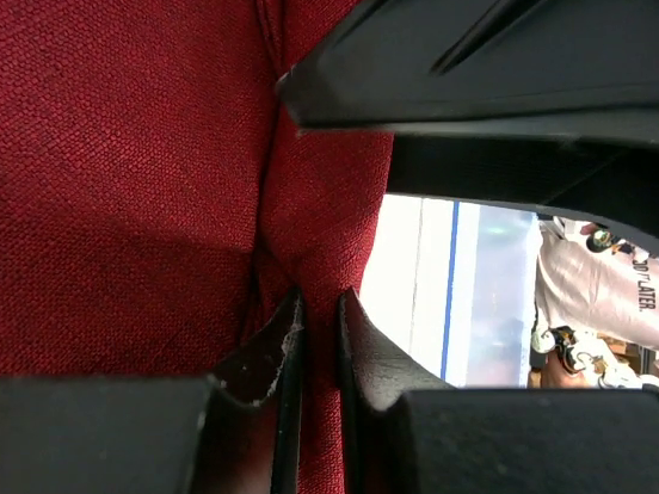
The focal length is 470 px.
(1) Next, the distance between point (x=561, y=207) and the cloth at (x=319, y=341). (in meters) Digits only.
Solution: 0.082
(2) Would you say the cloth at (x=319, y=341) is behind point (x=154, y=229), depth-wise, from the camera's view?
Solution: yep
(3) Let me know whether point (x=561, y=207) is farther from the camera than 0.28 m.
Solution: nope
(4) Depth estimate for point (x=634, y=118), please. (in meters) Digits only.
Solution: 0.074
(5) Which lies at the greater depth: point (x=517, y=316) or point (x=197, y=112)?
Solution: point (x=517, y=316)
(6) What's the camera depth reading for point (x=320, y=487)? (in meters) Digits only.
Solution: 0.130
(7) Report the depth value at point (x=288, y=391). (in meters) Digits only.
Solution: 0.075
